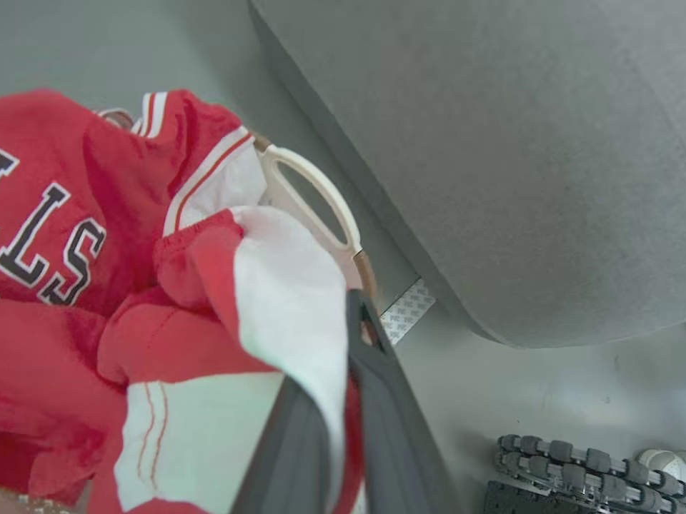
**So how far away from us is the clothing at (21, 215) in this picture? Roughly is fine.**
About 199 millimetres.

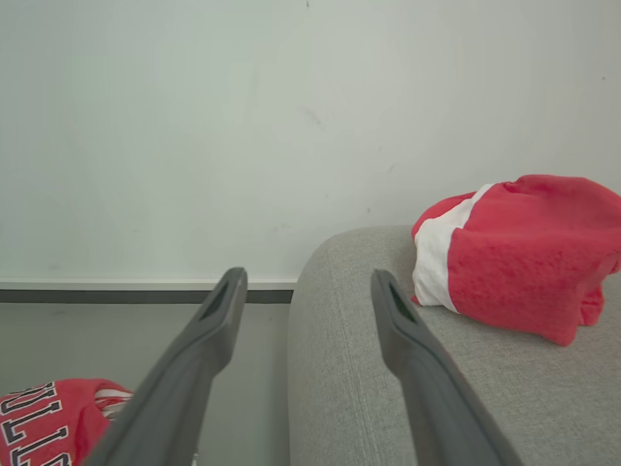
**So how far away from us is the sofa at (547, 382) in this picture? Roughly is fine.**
About 199 millimetres.

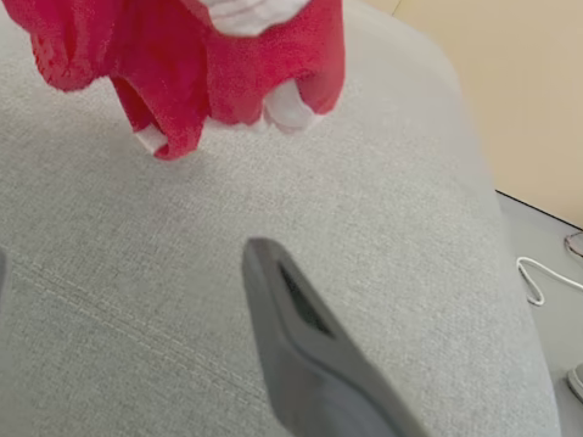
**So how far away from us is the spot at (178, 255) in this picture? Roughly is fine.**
About 315 millimetres.

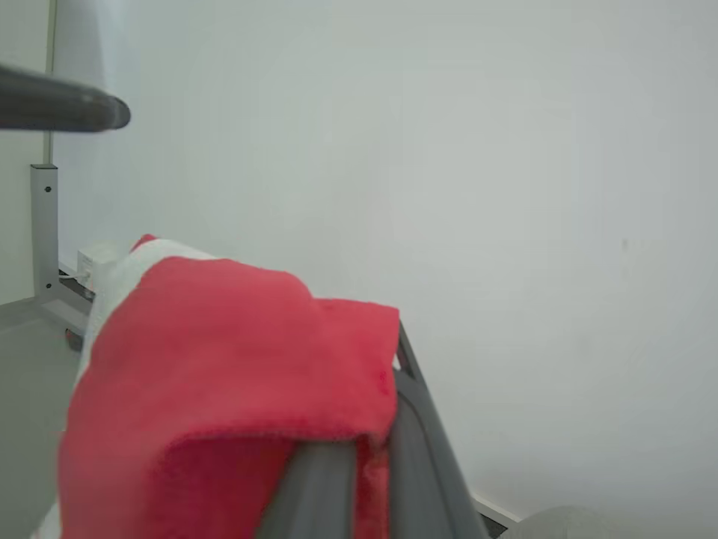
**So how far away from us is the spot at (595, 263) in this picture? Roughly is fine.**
About 510 millimetres.

